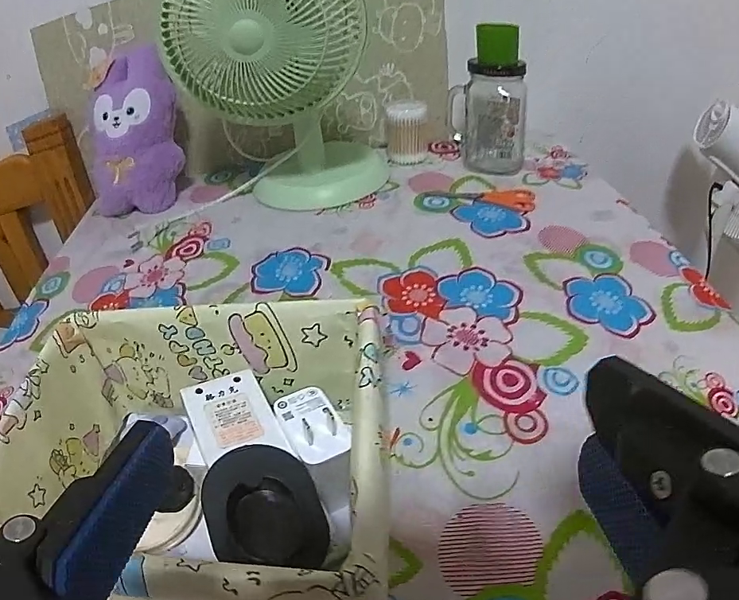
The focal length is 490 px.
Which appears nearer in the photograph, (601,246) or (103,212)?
(601,246)

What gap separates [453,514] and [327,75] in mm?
397

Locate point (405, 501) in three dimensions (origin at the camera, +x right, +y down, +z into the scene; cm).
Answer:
(2.1, 11.8, 27.0)

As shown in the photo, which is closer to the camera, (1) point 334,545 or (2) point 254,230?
(1) point 334,545

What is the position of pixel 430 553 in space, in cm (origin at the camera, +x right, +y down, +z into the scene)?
(3.3, 13.9, 24.2)

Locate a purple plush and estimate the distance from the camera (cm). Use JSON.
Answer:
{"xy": [134, 129], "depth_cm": 54.8}

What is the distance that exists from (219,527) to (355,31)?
42.3 centimetres

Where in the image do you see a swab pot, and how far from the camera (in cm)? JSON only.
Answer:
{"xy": [406, 133], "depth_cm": 62.4}

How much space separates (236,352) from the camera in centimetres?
27.7

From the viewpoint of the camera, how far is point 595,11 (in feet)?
1.97

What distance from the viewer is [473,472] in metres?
0.28

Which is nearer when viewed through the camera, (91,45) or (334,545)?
(334,545)

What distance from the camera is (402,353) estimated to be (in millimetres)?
363

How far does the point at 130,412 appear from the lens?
0.32m

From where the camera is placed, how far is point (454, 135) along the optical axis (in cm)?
70.8

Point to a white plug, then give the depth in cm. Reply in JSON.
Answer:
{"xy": [313, 427], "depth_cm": 24.1}

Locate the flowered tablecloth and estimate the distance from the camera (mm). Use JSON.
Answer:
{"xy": [535, 240], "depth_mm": 470}

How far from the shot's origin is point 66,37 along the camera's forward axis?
1.747 ft

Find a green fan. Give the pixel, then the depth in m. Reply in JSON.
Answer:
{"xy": [265, 49], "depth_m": 0.408}

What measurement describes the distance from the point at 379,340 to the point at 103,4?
2.079ft

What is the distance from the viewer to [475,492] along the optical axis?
0.884 feet

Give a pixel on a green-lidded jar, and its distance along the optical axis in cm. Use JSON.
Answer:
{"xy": [495, 121], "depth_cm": 55.4}

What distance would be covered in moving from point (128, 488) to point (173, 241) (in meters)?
0.49
